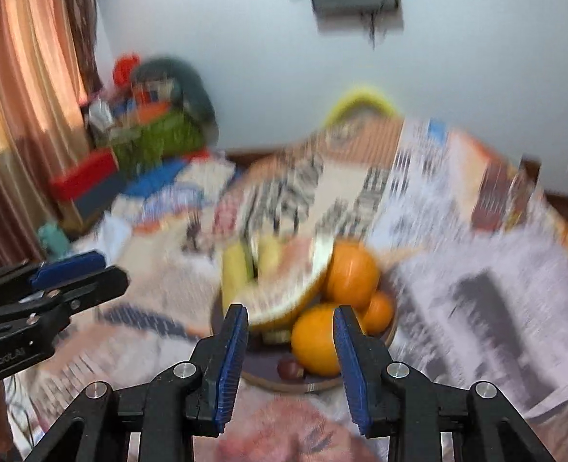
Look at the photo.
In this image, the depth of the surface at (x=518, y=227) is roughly 36 cm.
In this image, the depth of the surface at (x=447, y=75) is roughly 113 cm.
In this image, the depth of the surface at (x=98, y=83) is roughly 162 cm.
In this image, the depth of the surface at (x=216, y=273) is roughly 37 cm.
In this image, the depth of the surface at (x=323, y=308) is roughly 25 cm.
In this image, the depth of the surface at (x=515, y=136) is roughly 113 cm.
